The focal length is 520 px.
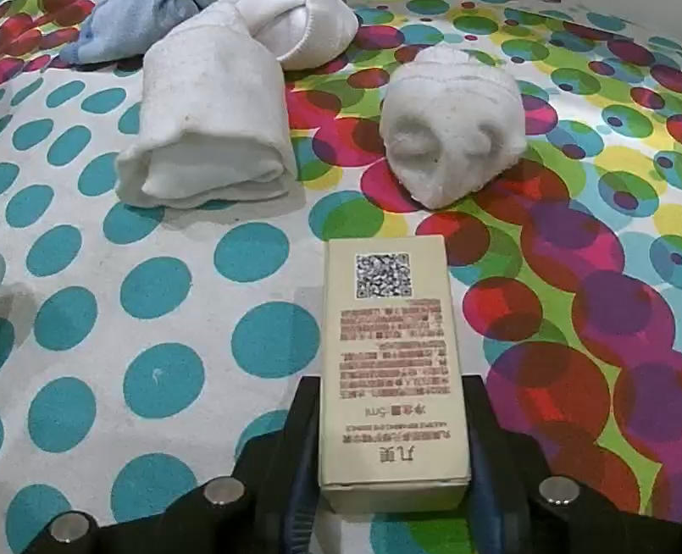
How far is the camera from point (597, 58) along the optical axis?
0.747 feet

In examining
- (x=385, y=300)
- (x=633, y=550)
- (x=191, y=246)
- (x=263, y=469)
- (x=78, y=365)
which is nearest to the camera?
(x=633, y=550)

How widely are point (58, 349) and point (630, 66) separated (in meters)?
0.283

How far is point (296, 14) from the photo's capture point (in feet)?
0.666

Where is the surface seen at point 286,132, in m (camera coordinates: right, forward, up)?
(-0.018, 0.163, 0.046)

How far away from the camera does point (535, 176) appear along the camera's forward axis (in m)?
0.178

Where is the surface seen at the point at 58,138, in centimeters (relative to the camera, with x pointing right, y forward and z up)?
(-13.6, 21.5, 6.3)

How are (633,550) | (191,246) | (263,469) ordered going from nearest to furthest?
(633,550)
(263,469)
(191,246)

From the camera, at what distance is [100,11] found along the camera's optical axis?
25.0 cm

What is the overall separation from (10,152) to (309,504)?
0.224 m

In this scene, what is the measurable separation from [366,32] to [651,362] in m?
0.209

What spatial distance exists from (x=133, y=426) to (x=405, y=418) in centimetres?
7.8

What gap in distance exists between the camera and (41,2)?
12.44 inches

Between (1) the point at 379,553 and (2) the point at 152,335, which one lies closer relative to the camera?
(1) the point at 379,553

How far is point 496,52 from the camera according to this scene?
0.762ft

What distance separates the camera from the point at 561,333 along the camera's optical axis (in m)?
0.138

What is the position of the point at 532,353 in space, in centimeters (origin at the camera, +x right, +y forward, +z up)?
(5.2, 13.6, -2.2)

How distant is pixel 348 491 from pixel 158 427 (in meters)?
0.062

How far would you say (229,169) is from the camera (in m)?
0.161

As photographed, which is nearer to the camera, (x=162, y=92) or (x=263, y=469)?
(x=263, y=469)

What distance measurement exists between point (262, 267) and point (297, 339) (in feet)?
0.095

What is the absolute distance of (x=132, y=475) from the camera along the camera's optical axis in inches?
4.82

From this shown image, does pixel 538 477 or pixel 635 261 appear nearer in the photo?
pixel 538 477
